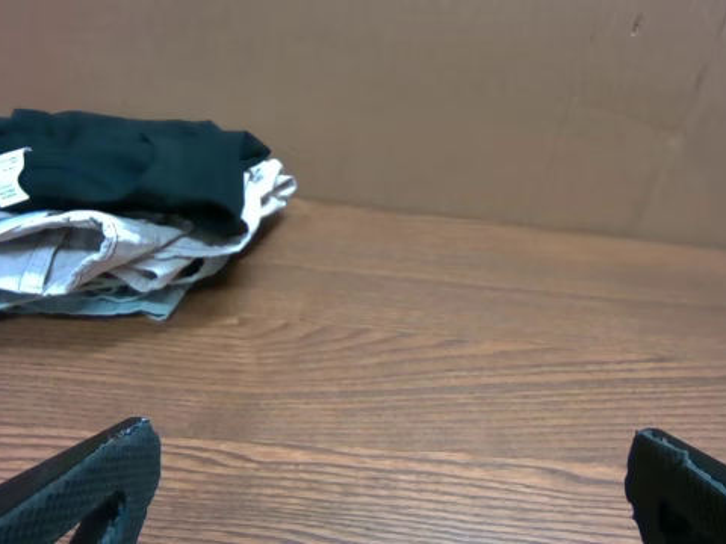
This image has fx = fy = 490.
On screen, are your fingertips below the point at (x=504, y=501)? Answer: no
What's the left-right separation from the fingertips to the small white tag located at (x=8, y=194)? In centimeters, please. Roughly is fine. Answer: 24 centimeters left
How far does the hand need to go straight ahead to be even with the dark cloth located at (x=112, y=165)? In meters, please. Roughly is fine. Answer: 0.23 meters
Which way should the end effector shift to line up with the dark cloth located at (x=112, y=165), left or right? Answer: left
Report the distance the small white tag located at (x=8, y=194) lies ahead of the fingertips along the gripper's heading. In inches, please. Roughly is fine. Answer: 9 inches
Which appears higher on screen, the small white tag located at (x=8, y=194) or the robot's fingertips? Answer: the small white tag located at (x=8, y=194)
